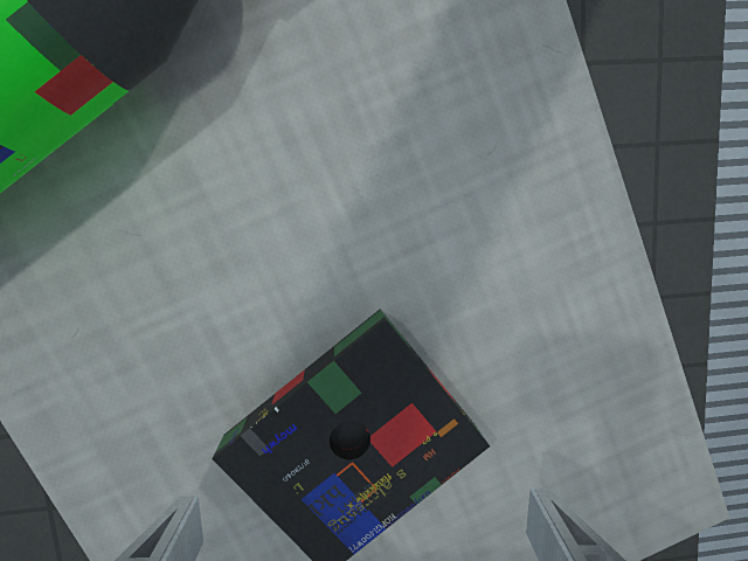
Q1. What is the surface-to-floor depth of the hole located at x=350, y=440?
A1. About 0.7 cm.

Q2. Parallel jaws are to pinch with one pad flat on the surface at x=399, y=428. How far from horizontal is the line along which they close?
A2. About 90°.

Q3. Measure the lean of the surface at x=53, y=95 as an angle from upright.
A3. About 29°.

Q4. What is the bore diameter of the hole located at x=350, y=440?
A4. About 1.6 cm.

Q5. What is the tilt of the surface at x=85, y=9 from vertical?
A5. About 52°.

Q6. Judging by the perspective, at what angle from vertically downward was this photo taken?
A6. About 10°.

